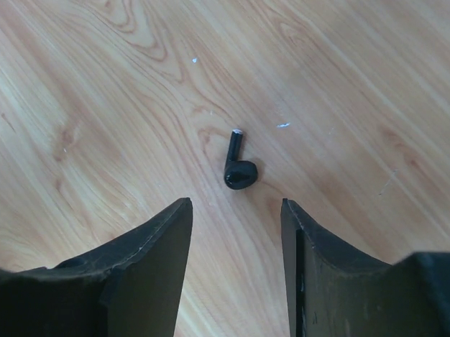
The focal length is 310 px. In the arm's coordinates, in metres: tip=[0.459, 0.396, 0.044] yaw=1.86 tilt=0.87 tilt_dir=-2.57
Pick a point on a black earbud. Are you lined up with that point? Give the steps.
Black earbud: at (240, 169)
Spot straight below the gripper: (248, 199)
Offset right in the image ≈ -0.002 m
Offset up in the image ≈ 0.017 m
Image right, in the arm's axes = (cos(yaw), sin(yaw)) = (cos(1.86), sin(1.86)) = (-0.285, 0.958)
Image up, in the arm's axes = (-sin(yaw), cos(yaw)) = (-0.958, -0.285)
Move = offset right × image right + offset up × image up = -0.002 × (-0.285, 0.958) + 0.017 × (-0.958, -0.285) = (-0.016, -0.007) m
New position = tip + move = (0.459, 0.396) + (-0.016, -0.007) = (0.443, 0.389) m
Length of the move = √((-0.016)² + (-0.007)²) = 0.017 m
Lined up (within 0.02 m)? 0.017 < 0.02, so yes
